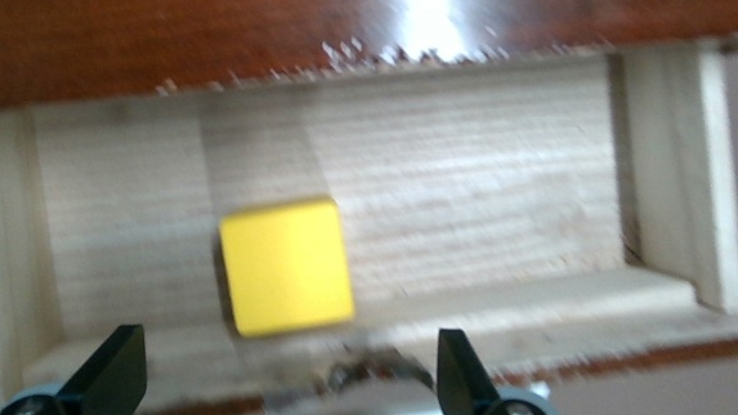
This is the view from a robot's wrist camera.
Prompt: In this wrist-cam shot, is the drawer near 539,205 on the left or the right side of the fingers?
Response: My answer: right.

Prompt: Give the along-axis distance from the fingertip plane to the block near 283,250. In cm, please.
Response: That'd be 4.5 centimeters.

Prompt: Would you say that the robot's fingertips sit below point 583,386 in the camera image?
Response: Nope.

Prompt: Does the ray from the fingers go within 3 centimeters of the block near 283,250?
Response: yep

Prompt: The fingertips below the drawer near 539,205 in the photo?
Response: Yep.

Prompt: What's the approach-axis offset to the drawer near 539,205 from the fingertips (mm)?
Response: Around 97 millimeters forward.

